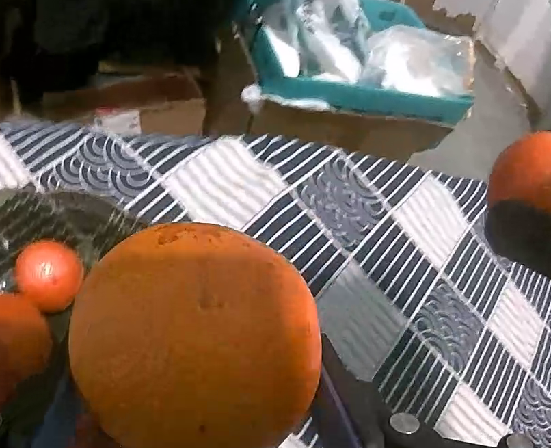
| 3D distance between the tomato located at 48,275 and the dark plate located at 31,220 | 6.1 cm |
| farthest of the small orange fruit located at 11,330 and the tomato located at 48,275 | The tomato |
| the dark plate located at 31,220 distance from lens | 26.0 cm |
